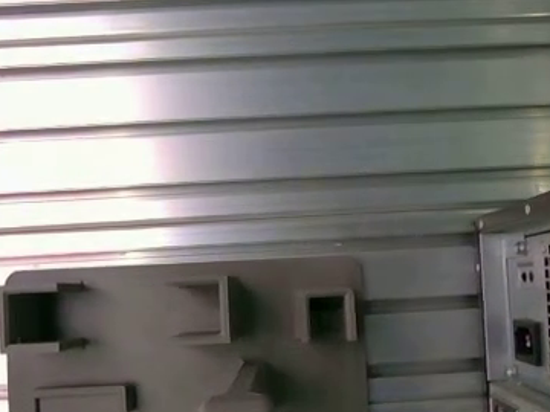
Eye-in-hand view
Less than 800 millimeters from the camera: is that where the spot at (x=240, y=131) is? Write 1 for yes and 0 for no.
1
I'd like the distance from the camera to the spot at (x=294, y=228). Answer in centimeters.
Maybe 38.0 centimeters.
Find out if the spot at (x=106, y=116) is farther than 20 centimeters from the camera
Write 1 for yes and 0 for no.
1
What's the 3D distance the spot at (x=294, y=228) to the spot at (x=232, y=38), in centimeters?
Close to 12.6 centimeters.
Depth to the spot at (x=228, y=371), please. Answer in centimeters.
Depth: 36.2 centimeters.
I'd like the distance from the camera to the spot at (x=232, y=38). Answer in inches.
Approximately 15.6 inches.
